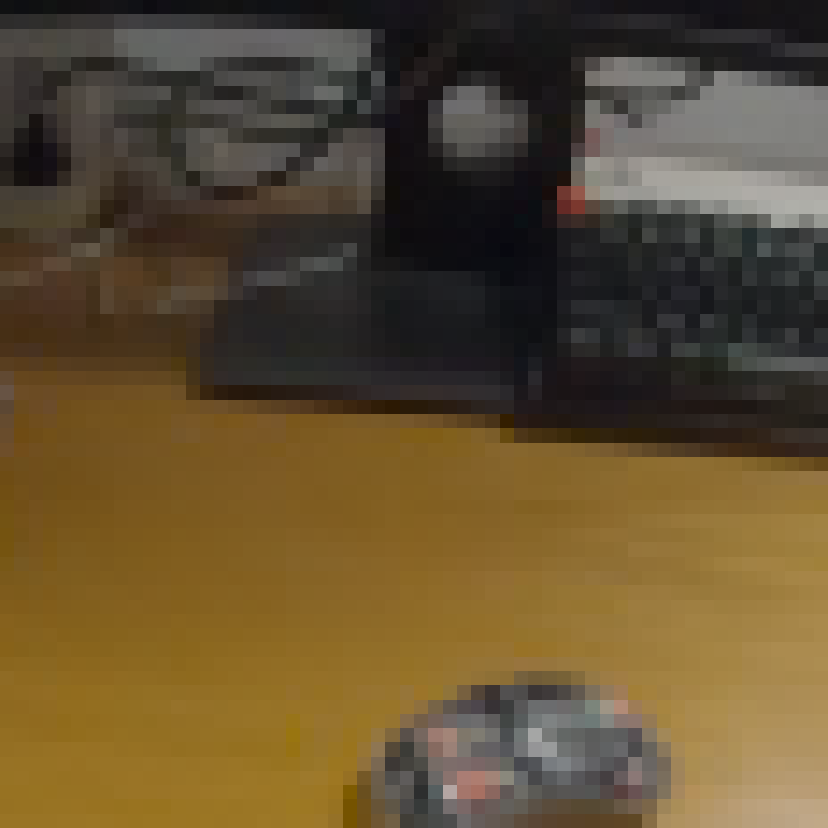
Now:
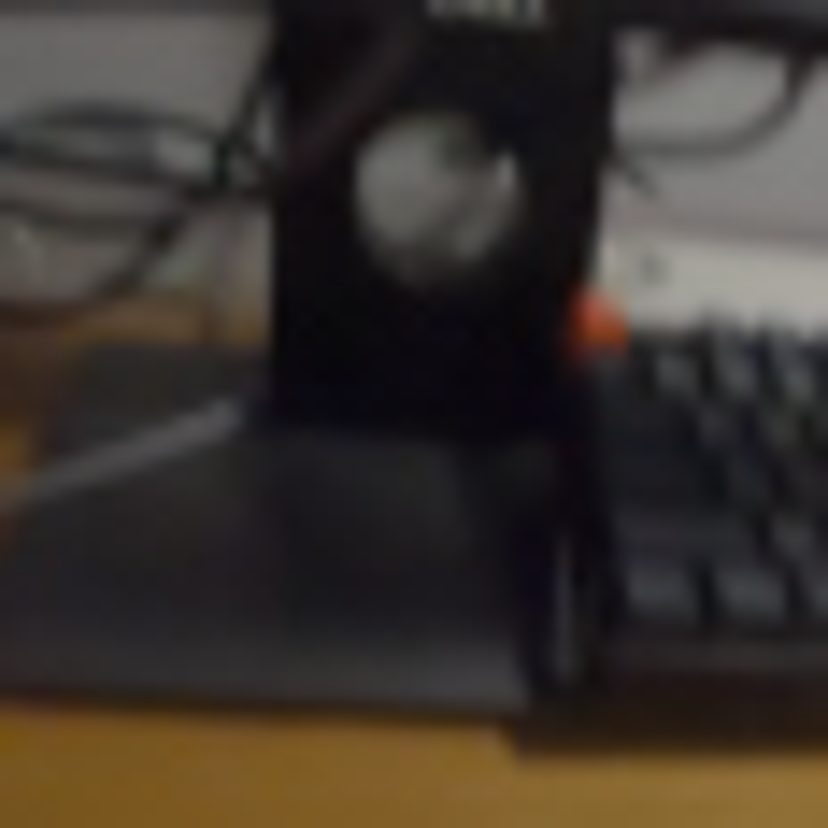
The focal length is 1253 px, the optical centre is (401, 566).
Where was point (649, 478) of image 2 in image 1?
[583, 281]
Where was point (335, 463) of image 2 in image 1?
[415, 284]
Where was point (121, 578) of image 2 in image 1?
[285, 336]
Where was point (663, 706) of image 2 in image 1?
[588, 411]
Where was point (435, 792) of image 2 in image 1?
[455, 448]
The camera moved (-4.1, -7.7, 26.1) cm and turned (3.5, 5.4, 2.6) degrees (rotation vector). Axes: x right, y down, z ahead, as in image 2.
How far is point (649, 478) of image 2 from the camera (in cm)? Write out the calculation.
Same point in image 1: (583, 281)
Lens distortion: small
Without the rotation = (583, 281) rotated by (-3.5, -5.4, -2.6) degrees = (451, 358)
Parallax in x = 451 - 649 = -198 px
Pixels from centre = 451 - 401 = 50 px
Depth = (focal length * move right - pixels from centre * move ahead) / parallax = (1253 * (-4.1) - 50 * 26.1) / (-198) = (-5137.3 - 1305) / (-198) = -6442.3 / (-198) = 32.5 cm
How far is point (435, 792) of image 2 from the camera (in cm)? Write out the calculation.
Same point in image 1: (455, 448)
Lens distortion: small
Without the rotation = (455, 448) rotated by (-3.5, -5.4, -2.6) degrees = (333, 525)
Parallax in y = 525 - 792 = -267 px
Pixels from centre = 525 - 566 = -41 px
Depth = (focal length * move down - pixels from centre * move ahead) / parallax = (1253 * (-7.7) - (-41) * 26.1) / (-267) = (-9648.1 - (-1070.1)) / (-267) = -8578 / (-267) = 32.1 cm
